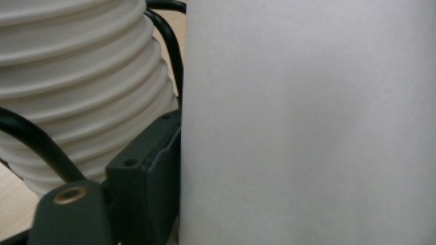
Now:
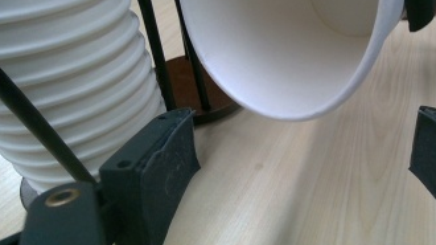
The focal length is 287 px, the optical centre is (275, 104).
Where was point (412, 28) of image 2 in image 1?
moved
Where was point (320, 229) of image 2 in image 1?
out of view
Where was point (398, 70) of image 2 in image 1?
hidden
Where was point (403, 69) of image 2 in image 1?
hidden
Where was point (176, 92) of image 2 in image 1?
hidden
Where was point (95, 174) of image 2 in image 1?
hidden
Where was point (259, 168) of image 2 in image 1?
hidden
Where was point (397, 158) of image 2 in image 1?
hidden
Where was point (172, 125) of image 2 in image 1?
on the gripper
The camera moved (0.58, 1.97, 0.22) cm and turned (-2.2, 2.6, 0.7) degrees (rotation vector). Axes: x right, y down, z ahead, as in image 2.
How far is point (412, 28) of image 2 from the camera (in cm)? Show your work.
Match in image 1: it moved, so can't triangulate
Estimated depth ~ 12.4 cm
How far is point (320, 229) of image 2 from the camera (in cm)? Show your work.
Match in image 1: out of view, so can't triangulate
Estimated depth ~ 16.9 cm
